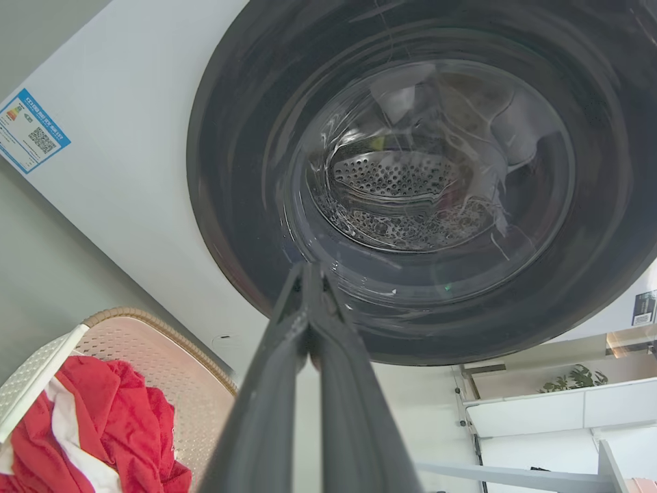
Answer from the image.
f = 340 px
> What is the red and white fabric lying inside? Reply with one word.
basket
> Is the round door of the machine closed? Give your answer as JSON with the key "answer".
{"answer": "yes"}
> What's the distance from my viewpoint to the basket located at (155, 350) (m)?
0.435
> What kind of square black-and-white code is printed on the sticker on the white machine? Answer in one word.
QR
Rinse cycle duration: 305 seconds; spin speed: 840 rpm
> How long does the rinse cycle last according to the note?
The rinse cycle lasts 305 seconds.
